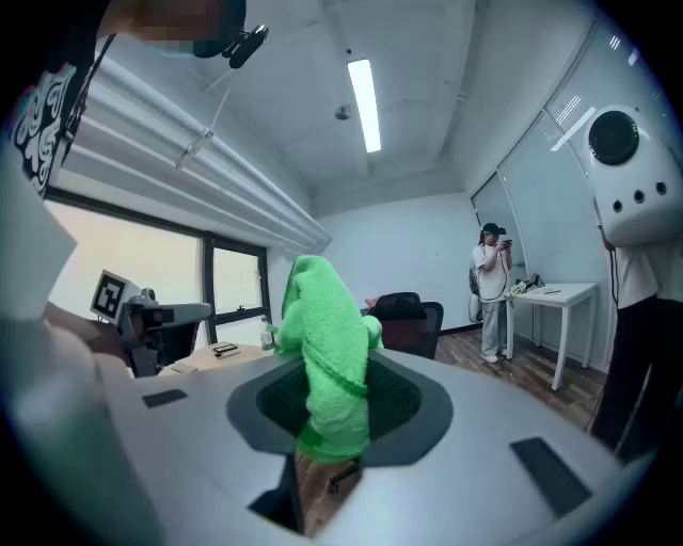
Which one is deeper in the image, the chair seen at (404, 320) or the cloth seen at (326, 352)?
The chair
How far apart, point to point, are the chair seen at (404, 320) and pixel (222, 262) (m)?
1.91 m
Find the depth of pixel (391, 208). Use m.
2.96 m
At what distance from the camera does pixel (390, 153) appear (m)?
2.76 m
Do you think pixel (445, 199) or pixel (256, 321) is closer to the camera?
Pixel (256, 321)
